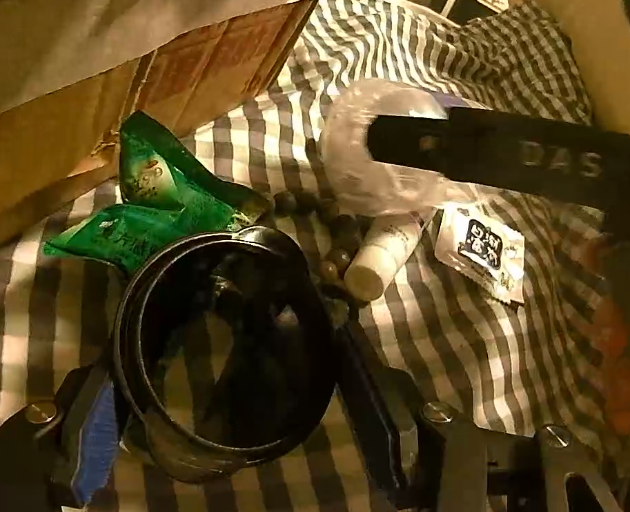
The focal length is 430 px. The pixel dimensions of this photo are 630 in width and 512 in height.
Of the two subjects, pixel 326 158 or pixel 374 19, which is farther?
pixel 374 19

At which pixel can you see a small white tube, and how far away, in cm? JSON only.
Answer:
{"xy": [381, 250], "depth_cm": 19.4}

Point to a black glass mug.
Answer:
[225,356]

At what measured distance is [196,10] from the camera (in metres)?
0.111

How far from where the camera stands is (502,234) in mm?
257

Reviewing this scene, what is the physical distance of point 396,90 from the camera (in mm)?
178

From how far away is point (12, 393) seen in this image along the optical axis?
10.8 cm

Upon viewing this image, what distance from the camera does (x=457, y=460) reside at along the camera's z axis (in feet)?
0.227

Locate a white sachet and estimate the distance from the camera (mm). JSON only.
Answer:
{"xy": [481, 244], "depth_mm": 241}

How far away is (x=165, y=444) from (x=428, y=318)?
14.2 centimetres

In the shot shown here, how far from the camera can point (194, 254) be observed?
0.114m

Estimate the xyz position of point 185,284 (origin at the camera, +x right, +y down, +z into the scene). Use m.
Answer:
(-0.036, 0.008, 0.117)

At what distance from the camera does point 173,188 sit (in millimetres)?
133

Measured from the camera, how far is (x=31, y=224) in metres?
0.138

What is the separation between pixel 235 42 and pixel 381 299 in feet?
0.436

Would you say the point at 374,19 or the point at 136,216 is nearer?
the point at 136,216

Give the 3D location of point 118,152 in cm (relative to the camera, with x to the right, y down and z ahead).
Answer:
(-6.9, -3.7, 13.7)

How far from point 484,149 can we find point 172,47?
102mm

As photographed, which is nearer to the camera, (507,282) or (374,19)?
(507,282)

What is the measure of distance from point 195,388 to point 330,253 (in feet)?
0.304
